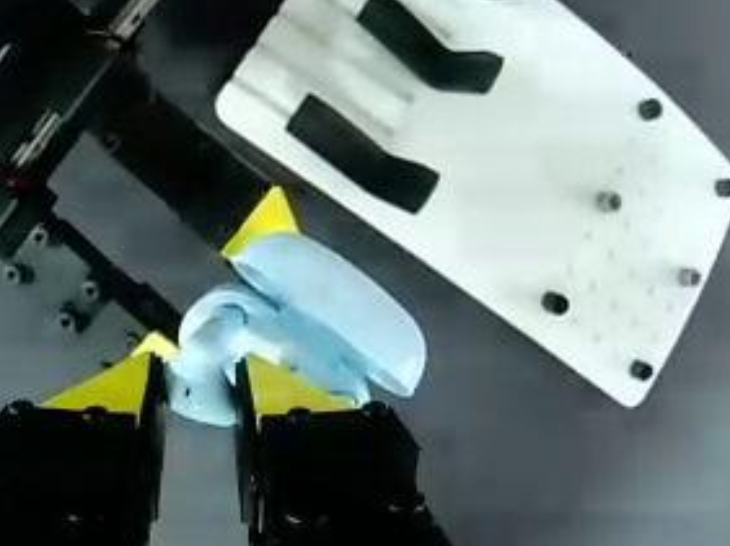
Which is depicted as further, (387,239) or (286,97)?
(387,239)

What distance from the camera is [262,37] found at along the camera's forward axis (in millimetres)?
242

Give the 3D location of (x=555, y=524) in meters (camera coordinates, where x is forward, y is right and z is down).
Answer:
(0.309, 0.128, 0.161)

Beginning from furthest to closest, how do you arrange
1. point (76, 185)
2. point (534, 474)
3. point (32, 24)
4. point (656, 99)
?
point (534, 474) > point (656, 99) > point (76, 185) > point (32, 24)

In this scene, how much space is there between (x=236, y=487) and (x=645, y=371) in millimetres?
236

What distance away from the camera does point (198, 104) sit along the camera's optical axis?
0.249 meters

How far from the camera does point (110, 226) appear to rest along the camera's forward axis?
0.250 meters

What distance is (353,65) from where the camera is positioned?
25.1cm

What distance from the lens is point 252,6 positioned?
0.247 m

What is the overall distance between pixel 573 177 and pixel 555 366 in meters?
0.101

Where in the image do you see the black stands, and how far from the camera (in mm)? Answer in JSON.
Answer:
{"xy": [431, 42], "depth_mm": 237}

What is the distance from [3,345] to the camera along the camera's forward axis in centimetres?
24.7

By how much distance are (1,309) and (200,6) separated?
0.637 ft

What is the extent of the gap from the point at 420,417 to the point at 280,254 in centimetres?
19.1

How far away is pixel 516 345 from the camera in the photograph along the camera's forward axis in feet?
0.943

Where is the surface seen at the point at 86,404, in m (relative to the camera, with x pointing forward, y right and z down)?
(0.097, -0.053, 0.028)

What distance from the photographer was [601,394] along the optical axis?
0.988ft

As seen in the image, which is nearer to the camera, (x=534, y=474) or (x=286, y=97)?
(x=286, y=97)
